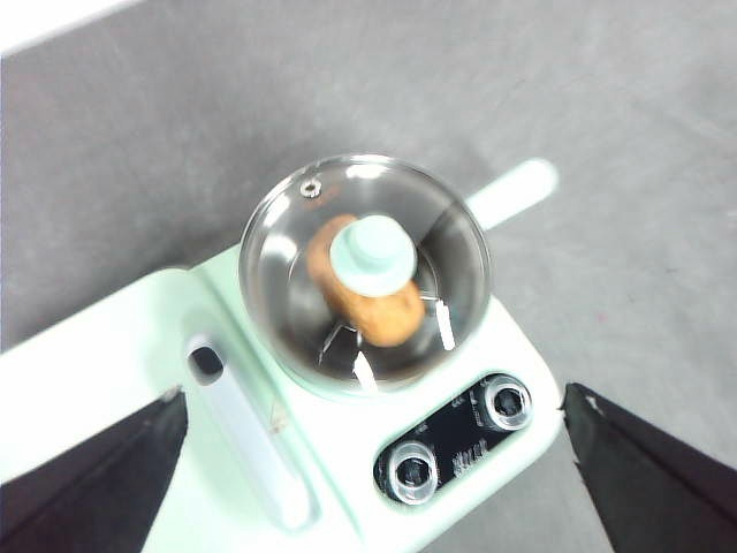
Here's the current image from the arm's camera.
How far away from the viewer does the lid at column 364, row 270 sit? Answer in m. 0.289 m.
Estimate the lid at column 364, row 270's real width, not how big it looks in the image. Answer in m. 0.150 m.
